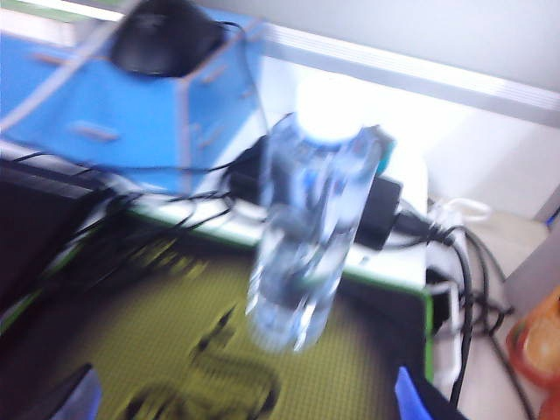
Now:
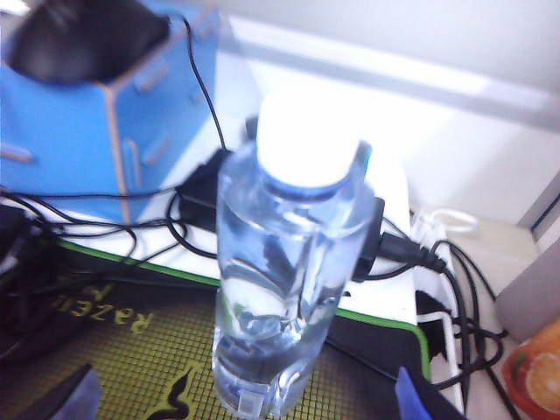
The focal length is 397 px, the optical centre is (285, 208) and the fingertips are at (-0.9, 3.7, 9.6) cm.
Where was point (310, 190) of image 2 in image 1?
[332, 141]
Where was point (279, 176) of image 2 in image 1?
[312, 131]
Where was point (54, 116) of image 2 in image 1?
[136, 103]
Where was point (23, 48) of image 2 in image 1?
[120, 46]
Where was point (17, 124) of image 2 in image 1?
[107, 109]
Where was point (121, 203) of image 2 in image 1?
[182, 178]
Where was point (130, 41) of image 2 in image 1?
[196, 44]
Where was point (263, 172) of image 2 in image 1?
[301, 130]
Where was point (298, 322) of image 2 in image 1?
[318, 251]
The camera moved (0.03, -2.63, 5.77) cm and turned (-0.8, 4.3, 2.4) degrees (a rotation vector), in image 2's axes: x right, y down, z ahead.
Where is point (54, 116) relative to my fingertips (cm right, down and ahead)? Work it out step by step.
Same point in image 1: (136, 103)
Lens distortion: small
Without the rotation = (136, 103) rotated by (0.8, -4.3, -2.4) degrees = (96, 101)
Shift in x = 96 − 54 = 42 px
Pixels from centre = 96 − 285 = -189 px
Depth = (focal length × move right − pixels from centre × move ahead) ÷ shift = (397 × 0.03 − (-189) × 5.77) ÷ 42 = (11.91 − (-1090.53)) ÷ 42 = 1102.44 ÷ 42 = 26.2 cm
Right of the camera ≈ -15.1 cm
Down from the camera ≈ -6.0 cm
From the fingertips = (right, down, depth) − fingertips = (-15.1, -6.0, 26.2) − (-0.9, 3.7, 9.6) = (-14.2, -9.7, 16.6) cm
If I closed now, would that point be between the fingertips? no
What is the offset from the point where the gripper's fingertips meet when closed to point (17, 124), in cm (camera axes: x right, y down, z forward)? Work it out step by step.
Same point in image 1: (107, 109)
Lens distortion: small
Without the rotation = (107, 109) rotated by (0.8, -4.3, -2.4) degrees = (65, 108)
Shift in x = 65 − 17 = 48 px
Pixels from centre = 65 − 285 = -220 px
Depth = (focal length × move right − pixels from centre × move ahead) ÷ shift = (397 × 0.03 − (-220) × 5.77) ÷ 48 = (11.91 − (-1269.4)) ÷ 48 = 1281.31 ÷ 48 = 26.7 cm
Right of the camera = (x − centre x) × depth ÷ focal length = (17 − 285) × 26.7 ÷ 397 = -18.0 cm
Down from the camera = (y − centre y) × depth ÷ focal length = (124 − 208) × 26.7 ÷ 397 = -5.6 cm
From the fingertips = (right, down, depth) − fingertips = (-18.0, -5.6, 26.7) − (-0.9, 3.7, 9.6) = (-17.1, -9.3, 17.1) cm
If I closed now, would that point be between the fingertips? no
